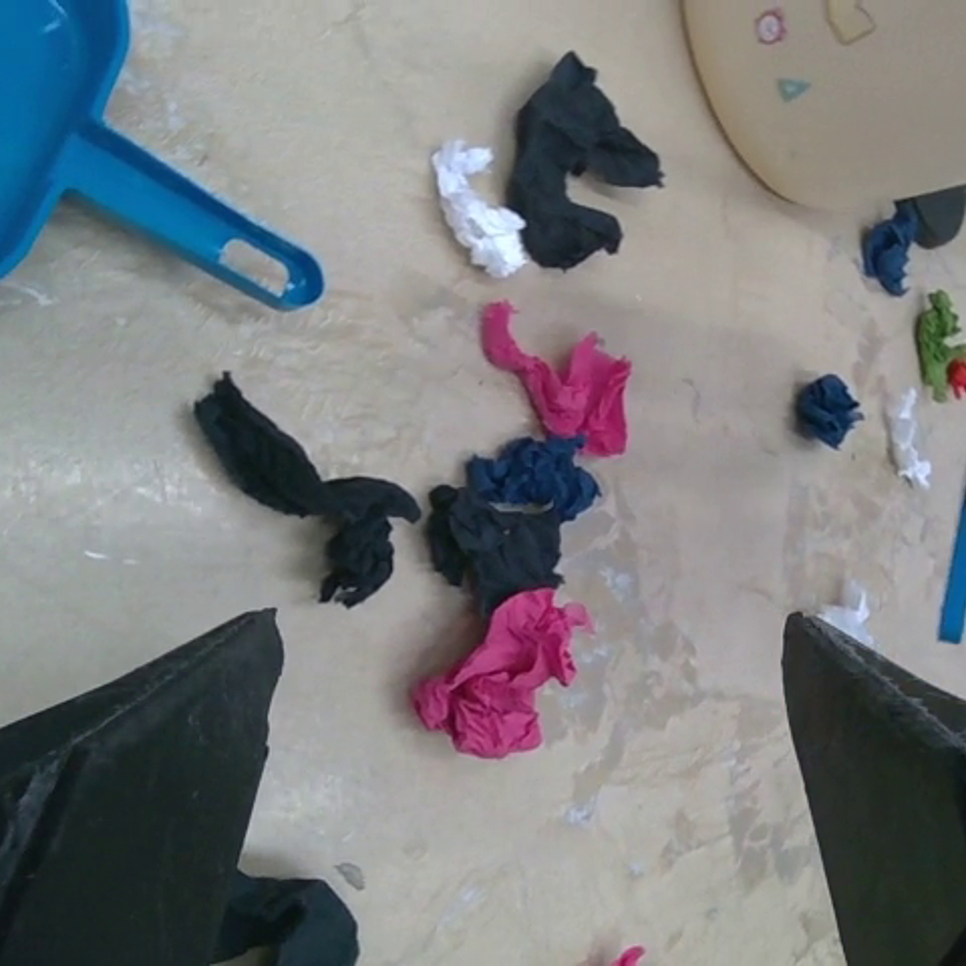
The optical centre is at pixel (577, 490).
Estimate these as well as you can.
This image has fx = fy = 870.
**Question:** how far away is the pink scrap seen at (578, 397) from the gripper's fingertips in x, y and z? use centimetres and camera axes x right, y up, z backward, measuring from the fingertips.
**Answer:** [0.9, 6.3, -21.2]

